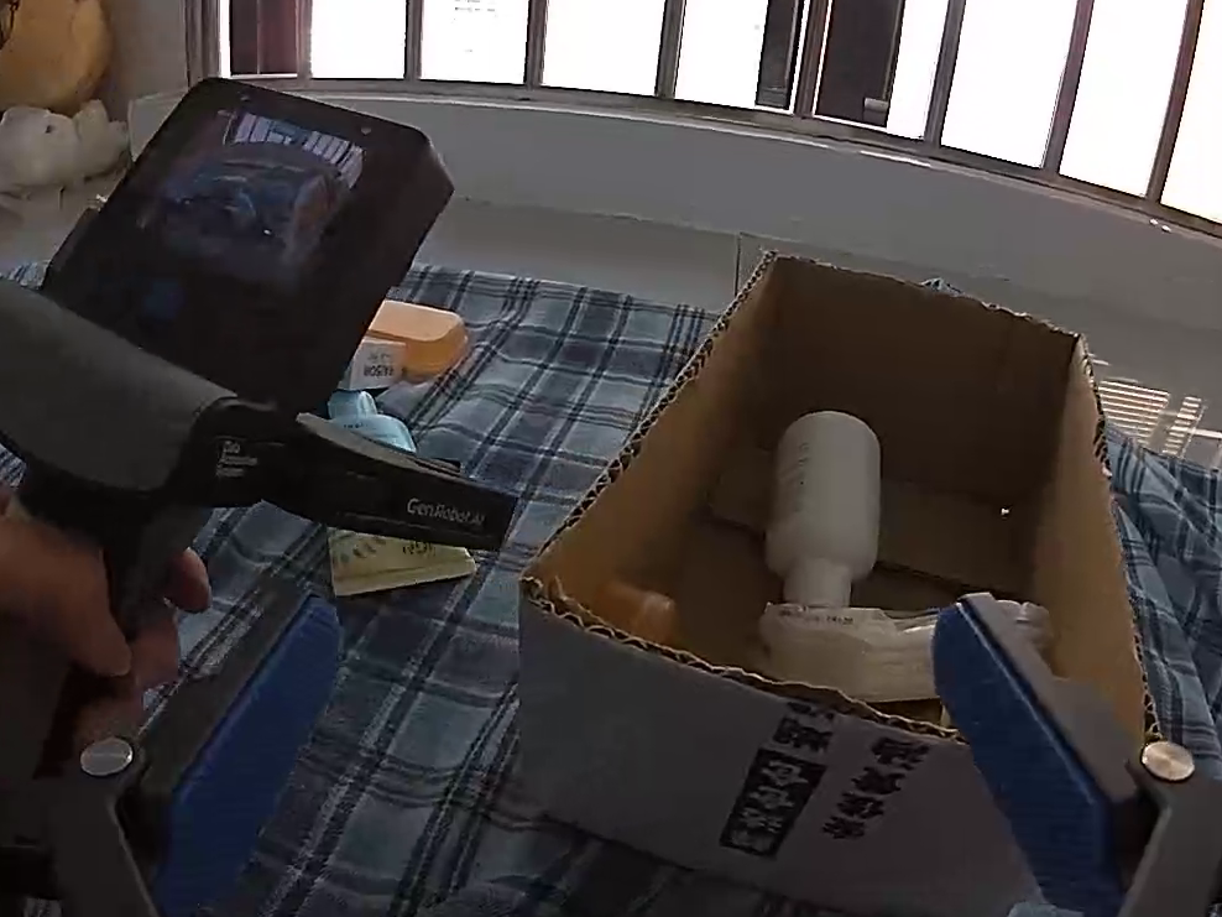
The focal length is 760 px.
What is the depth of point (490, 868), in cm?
16.9
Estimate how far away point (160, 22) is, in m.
0.645
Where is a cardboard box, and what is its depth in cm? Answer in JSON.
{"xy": [808, 793], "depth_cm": 13.5}
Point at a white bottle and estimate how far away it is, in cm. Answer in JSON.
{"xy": [821, 537], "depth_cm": 24.2}
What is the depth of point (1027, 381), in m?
0.279
